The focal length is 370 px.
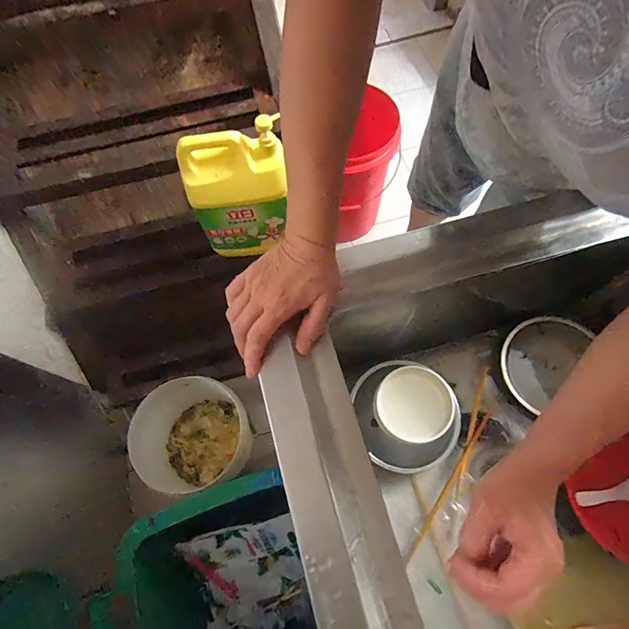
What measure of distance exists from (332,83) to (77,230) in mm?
880

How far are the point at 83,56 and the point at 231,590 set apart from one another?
1120 millimetres

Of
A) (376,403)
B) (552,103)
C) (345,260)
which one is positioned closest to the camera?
(552,103)

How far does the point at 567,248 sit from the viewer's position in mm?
413

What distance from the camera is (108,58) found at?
2.750ft

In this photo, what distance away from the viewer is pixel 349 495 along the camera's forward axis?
31.6 cm

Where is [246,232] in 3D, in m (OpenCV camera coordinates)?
(-0.146, -0.174, 0.818)

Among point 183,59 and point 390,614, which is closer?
point 390,614

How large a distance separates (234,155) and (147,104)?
1.482 feet

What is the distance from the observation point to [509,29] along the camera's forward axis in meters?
0.23

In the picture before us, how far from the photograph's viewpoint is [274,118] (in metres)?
0.67

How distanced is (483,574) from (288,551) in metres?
0.52

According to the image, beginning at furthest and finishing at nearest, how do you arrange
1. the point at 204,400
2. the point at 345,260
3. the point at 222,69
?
the point at 204,400 > the point at 222,69 > the point at 345,260

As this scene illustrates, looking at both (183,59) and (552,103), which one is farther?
(183,59)

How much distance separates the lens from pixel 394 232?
4.671 feet

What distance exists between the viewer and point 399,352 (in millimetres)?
641

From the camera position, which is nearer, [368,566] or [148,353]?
[368,566]

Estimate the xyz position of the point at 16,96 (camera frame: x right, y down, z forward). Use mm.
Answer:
(-653, -474, 839)

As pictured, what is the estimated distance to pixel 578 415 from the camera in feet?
1.05

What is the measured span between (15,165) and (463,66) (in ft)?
3.05

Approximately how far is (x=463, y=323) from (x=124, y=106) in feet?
3.14

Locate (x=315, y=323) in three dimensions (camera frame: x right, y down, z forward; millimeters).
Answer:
(1, 10, 357)

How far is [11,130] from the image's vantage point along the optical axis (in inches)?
34.88
